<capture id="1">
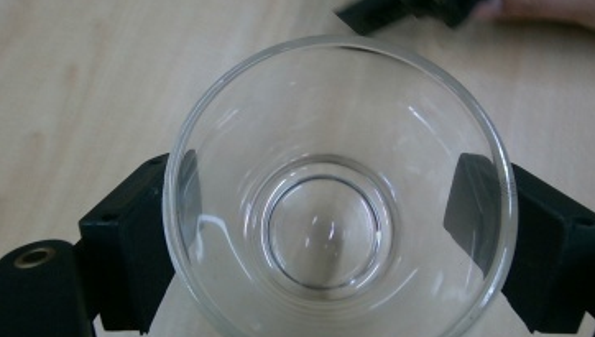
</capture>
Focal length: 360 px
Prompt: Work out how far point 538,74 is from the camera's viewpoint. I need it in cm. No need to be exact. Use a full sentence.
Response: Judging by eye, point 538,74 is 21 cm from the camera.

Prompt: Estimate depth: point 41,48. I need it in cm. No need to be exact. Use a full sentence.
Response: In camera coordinates, point 41,48 has a depth of 23 cm.

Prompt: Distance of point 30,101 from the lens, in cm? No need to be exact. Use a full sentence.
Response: The camera is separated from point 30,101 by 22 cm.

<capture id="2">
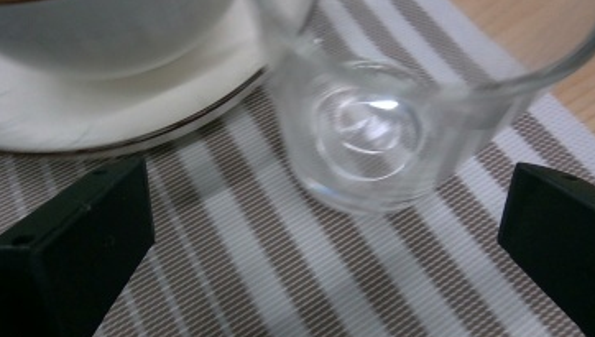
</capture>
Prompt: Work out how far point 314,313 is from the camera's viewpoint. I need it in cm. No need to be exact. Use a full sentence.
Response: The camera is separated from point 314,313 by 12 cm.

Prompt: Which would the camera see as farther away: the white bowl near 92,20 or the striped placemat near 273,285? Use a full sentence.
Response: As for the white bowl near 92,20 and the striped placemat near 273,285, the farther away is the striped placemat.

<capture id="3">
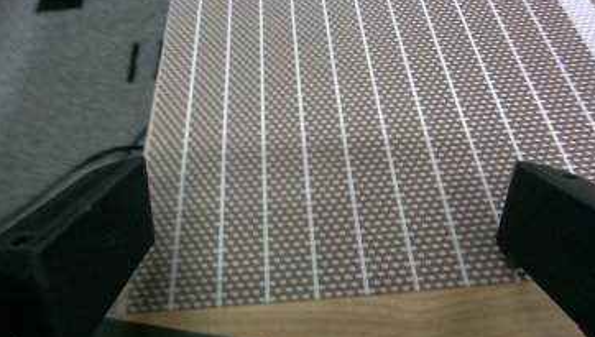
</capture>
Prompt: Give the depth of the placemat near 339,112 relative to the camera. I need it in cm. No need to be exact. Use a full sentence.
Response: The camera sees the placemat near 339,112 at a depth of 12 cm.

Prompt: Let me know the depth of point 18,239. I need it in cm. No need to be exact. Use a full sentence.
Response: The photo places point 18,239 at a depth of 6 cm.

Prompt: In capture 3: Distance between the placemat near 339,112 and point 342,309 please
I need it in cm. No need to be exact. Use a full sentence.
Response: As the crow flies, the placemat near 339,112 to point 342,309 is 6 cm.

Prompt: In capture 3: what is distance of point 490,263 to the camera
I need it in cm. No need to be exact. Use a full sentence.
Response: Point 490,263 is at a depth of 9 cm.

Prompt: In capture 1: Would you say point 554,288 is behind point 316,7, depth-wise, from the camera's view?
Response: No

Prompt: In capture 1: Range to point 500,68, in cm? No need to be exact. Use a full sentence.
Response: Along the camera's viewing axis, point 500,68 is 21 cm out.

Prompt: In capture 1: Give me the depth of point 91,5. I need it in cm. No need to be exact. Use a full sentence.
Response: The photo places point 91,5 at a depth of 24 cm.

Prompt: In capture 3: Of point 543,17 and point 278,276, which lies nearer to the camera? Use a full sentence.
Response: In the depth comparison of point 543,17 and point 278,276, the closer one is point 278,276.

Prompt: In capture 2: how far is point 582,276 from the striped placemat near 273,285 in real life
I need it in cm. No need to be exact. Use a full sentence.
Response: In the real scene, the striped placemat near 273,285 and point 582,276 are separated by 9 cm, point to point.

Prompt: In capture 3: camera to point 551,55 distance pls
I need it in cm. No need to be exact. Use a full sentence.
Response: Measured from the camera, point 551,55 is 12 cm away.

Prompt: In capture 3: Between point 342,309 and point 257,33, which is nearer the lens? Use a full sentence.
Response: Of point 257,33 and point 342,309, the one in front from the camera's view is point 342,309.

